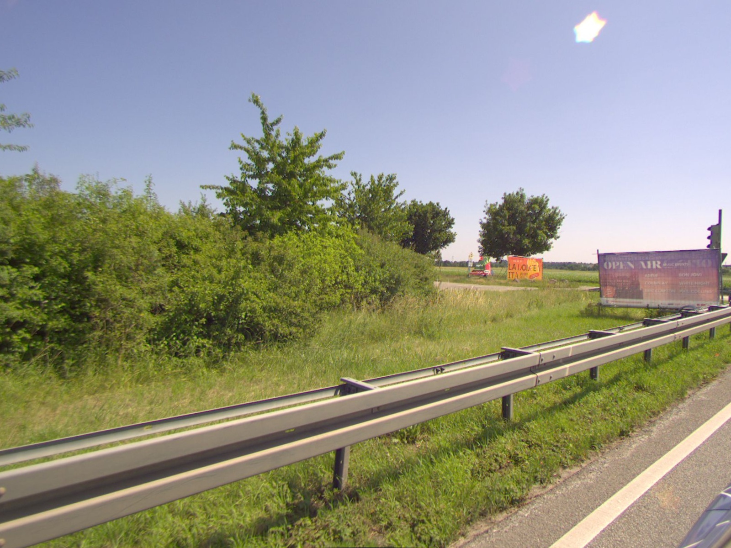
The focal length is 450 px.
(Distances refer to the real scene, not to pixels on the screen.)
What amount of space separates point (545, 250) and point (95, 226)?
5580 cm

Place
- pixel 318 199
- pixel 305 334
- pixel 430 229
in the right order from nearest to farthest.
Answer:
pixel 305 334, pixel 318 199, pixel 430 229

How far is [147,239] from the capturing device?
698 cm

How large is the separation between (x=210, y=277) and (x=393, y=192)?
639 inches

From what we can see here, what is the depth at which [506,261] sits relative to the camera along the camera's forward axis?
4913 centimetres

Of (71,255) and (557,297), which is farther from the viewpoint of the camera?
(557,297)

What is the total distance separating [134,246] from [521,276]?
47474mm

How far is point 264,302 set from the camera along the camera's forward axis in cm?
801

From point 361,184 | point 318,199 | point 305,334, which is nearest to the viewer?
point 305,334

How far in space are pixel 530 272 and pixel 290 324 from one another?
4603cm

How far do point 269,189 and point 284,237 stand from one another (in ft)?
8.00

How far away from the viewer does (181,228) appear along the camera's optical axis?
882 cm

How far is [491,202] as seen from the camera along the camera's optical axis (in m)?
61.4

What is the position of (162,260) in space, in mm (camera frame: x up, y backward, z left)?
(205, -7255, 3228)

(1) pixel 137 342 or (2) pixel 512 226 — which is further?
(2) pixel 512 226

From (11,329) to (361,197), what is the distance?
16263 mm

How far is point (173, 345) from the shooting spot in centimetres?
710

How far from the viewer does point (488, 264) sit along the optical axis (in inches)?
1981

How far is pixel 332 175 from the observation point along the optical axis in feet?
46.0

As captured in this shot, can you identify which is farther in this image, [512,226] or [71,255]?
[512,226]

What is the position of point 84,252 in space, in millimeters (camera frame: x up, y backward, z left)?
(334, -7285, 4476)

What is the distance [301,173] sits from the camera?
13.5m

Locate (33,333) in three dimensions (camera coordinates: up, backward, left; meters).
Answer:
(-0.84, -6.78, 4.91)
